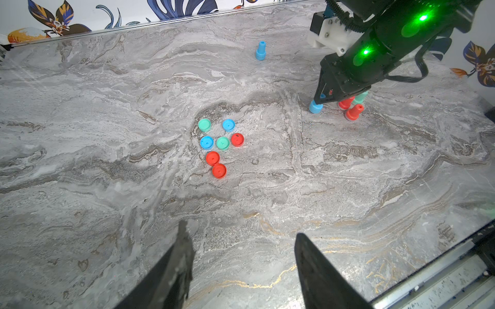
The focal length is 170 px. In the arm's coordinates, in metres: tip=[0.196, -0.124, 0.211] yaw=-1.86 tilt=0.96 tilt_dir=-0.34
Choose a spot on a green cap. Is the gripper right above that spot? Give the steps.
Green cap: pixel (222, 142)
Spot straight below the gripper: (233, 244)
Offset right in the picture ≈ -0.027 m
Offset up in the picture ≈ 0.168 m
Picture right, in the arm's axes = (cos(yaw), sin(yaw)) = (cos(-1.86), sin(-1.86)) = (-0.285, -0.958)
Picture up, in the arm's axes = (-sin(yaw), cos(yaw)) = (0.958, -0.285)
Move = offset right × picture right + offset up × picture up = -0.027 × (-0.285, -0.958) + 0.168 × (0.958, -0.285) = (0.169, -0.022) m
Goal = tip + move = (0.196, -0.124) + (0.169, -0.022) = (0.365, -0.146) m
Distance to move = √(0.169² + (-0.022)²) = 0.170 m
Lined up (within 0.02 m)? 0.170 ≥ 0.02, so no
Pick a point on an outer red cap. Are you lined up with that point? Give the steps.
Outer red cap: pixel (212, 157)
Spot straight below the gripper: (233, 244)
Offset right in the picture ≈ -0.045 m
Offset up in the picture ≈ 0.137 m
Picture right, in the arm's axes = (cos(yaw), sin(yaw)) = (cos(-1.86), sin(-1.86)) = (-0.285, -0.958)
Picture up, in the arm's axes = (-sin(yaw), cos(yaw)) = (0.958, -0.285)
Move = offset right × picture right + offset up × picture up = -0.045 × (-0.285, -0.958) + 0.137 × (0.958, -0.285) = (0.144, 0.004) m
Goal = tip + move = (0.196, -0.124) + (0.144, 0.004) = (0.340, -0.120) m
Distance to move = √(0.144² + 0.004²) = 0.144 m
Lined up (within 0.02 m)? 0.144 ≥ 0.02, so no
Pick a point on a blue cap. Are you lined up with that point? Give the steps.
Blue cap: pixel (207, 140)
Spot straight below the gripper: (233, 244)
Offset right in the picture ≈ -0.058 m
Offset up in the picture ≈ 0.170 m
Picture right, in the arm's axes = (cos(yaw), sin(yaw)) = (cos(-1.86), sin(-1.86)) = (-0.285, -0.958)
Picture up, in the arm's axes = (-sin(yaw), cos(yaw)) = (0.958, -0.285)
Move = offset right × picture right + offset up × picture up = -0.058 × (-0.285, -0.958) + 0.170 × (0.958, -0.285) = (0.179, 0.007) m
Goal = tip + move = (0.196, -0.124) + (0.179, 0.007) = (0.375, -0.117) m
Distance to move = √(0.179² + 0.007²) = 0.179 m
Lined up (within 0.02 m)? 0.179 ≥ 0.02, so no
